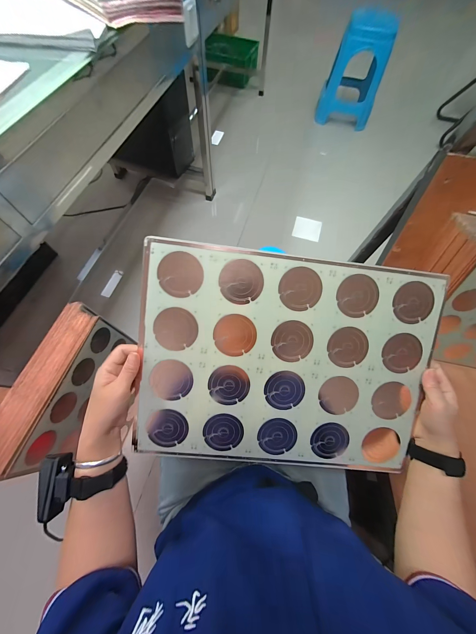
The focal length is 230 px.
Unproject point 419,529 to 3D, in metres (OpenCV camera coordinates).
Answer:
(0.265, 0.311, 0.335)

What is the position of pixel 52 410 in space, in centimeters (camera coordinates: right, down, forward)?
(-38.0, 19.2, 46.9)

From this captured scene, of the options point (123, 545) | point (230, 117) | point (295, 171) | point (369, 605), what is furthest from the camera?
point (295, 171)

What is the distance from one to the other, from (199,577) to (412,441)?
1.180 ft

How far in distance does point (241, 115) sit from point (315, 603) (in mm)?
2364

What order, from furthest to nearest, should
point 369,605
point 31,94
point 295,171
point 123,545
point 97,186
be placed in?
point 295,171 → point 97,186 → point 31,94 → point 123,545 → point 369,605

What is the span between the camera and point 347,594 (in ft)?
0.719

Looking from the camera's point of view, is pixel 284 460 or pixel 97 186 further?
pixel 97 186

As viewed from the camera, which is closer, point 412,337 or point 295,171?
point 412,337

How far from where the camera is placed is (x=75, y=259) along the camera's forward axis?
1.152 m

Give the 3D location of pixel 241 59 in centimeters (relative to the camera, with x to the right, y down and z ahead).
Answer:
(2.8, -192.2, 171.1)

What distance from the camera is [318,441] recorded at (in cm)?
37.5

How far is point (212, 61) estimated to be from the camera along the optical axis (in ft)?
5.387

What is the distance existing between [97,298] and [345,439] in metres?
1.047

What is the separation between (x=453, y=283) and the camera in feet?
1.755

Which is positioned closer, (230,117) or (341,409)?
(341,409)

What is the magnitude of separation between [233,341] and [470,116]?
62.5 cm

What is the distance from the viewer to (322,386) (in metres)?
0.363

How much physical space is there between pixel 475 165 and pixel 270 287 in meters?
0.510

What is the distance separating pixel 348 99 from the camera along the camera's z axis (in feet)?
5.208

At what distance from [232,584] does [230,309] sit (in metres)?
0.291

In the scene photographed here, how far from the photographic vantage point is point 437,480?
0.335 m

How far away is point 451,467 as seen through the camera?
12.96 inches
